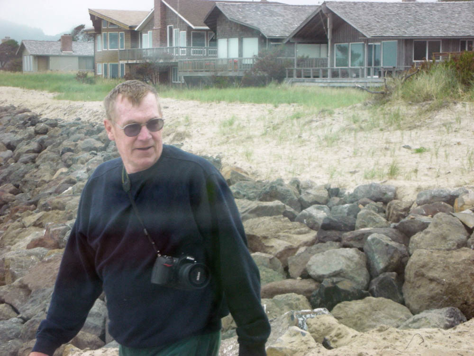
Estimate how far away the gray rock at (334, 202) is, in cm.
1670.0
